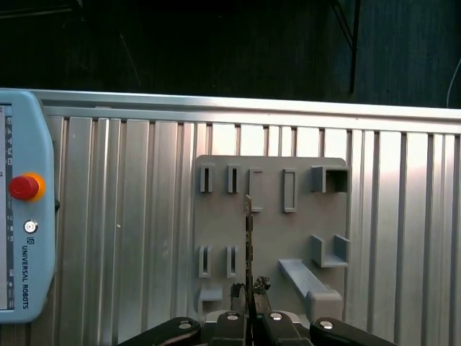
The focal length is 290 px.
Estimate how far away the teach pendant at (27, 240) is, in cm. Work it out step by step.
True size ~ 28.9 cm
Endpoints: (27, 91), (27, 321)
Size in the image = 321 - 91 = 230 px
Depth = focal length * true size / size in the image = 290 * 28.9 / 230 = 36.4 cm
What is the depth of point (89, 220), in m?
0.390
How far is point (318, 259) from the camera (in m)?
0.367
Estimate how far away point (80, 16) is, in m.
1.149
